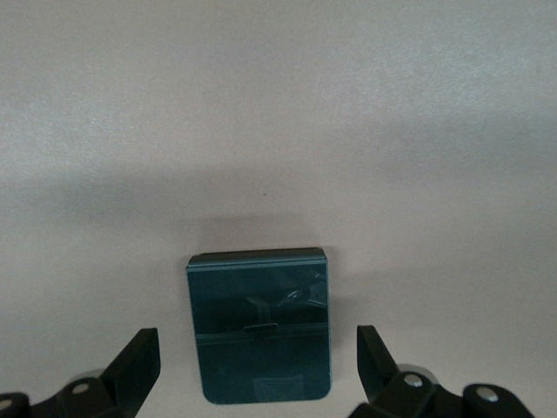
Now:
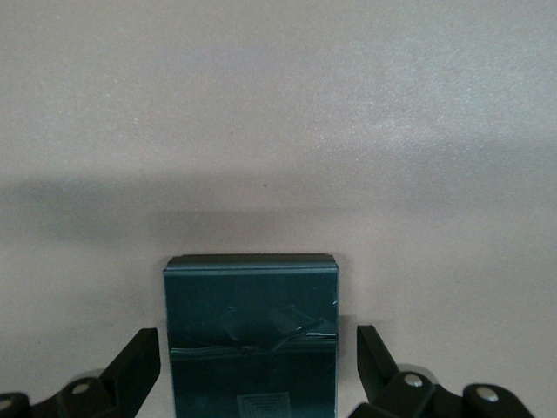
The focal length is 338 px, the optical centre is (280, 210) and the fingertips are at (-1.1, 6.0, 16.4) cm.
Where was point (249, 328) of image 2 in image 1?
[258, 315]
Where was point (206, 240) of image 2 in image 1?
[218, 241]
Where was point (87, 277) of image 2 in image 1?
[123, 274]
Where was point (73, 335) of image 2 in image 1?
[115, 323]
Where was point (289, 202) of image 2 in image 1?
[285, 207]
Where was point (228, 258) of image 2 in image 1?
[237, 255]
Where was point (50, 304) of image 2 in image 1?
[95, 297]
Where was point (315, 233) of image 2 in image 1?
[307, 231]
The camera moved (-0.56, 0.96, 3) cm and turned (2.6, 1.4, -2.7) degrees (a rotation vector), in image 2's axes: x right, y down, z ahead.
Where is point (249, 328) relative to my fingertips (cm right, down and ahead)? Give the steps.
Same point in image 1: (258, 315)
Lens distortion: small
Without the rotation = (258, 315) rotated by (-2.6, -1.4, 2.7) degrees = (244, 331)
Parallax in x = 244 − 249 = -5 px, too small to triangulate
Depth by eye ≈ 13.8 cm
Right of the camera = (x − centre x) × depth / focal length = (249 − 280) × 13.8 / 338 = -1.3 cm
Down from the camera = (y − centre y) × depth / focal length = (328 − 210) × 13.8 / 338 = 4.8 cm
Offset = (right, down, depth) − fingertips = (-1.3, 4.8, 13.8) − (-1.1, 6.0, 16.4) = (-0.2, -1.2, -2.6) cm
Between the fingers? maybe
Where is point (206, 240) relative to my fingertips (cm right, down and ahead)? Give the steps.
Same point in image 1: (218, 241)
Lens distortion: small, but the point shifts too little to triangulate reliably
Depth by eye ≈ 14.9 cm
Right of the camera = (x − centre x) × depth / focal length = (206 − 280) × 14.9 / 338 = -3.3 cm
Down from the camera = (y − centre y) × depth / focal length = (240 − 210) × 14.9 / 338 = 1.3 cm
Offset = (right, down, depth) − fingertips = (-3.3, 1.3, 14.9) − (-1.1, 6.0, 16.4) = (-2.2, -4.7, -1.5) cm
Between the fingers? no
